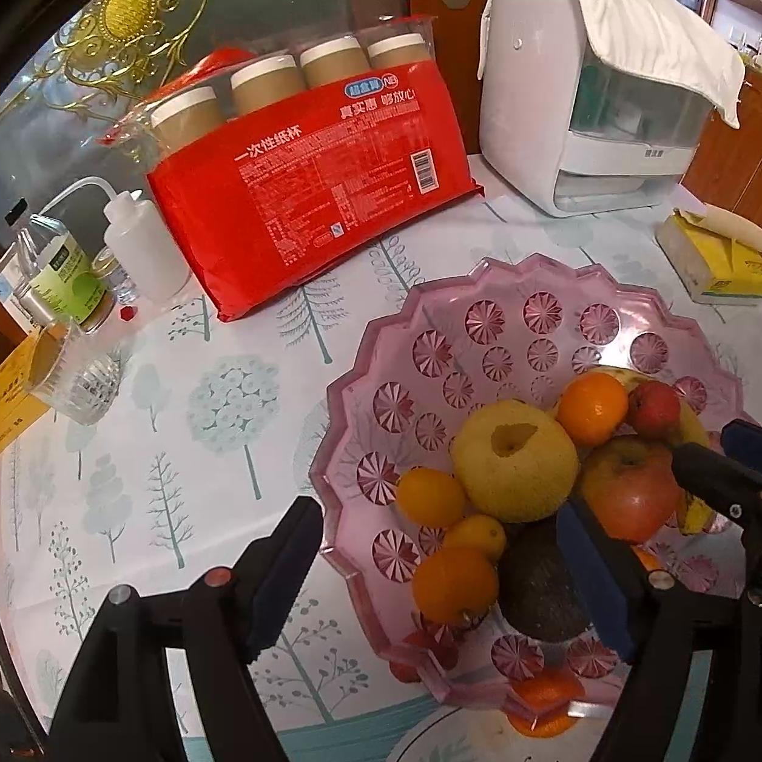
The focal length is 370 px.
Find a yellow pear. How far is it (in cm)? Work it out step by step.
Location: (513, 460)
Opposite edges: (457, 433), (571, 490)
Apparent span = √((571 - 457)² + (490 - 433)²) = 127 px
True span ≈ 6.9 cm
Distance from the camera = focal length · true span / apparent span = 370 · 6.9 / 127 = 20.1 cm
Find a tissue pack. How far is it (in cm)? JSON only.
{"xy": [716, 262], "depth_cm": 28.0}
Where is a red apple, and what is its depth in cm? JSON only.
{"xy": [631, 490], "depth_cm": 18.0}
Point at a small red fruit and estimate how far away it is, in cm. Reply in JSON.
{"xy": [653, 408], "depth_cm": 18.5}
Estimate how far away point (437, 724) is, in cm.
17.1
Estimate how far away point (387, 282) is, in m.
0.315
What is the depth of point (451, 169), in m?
0.312
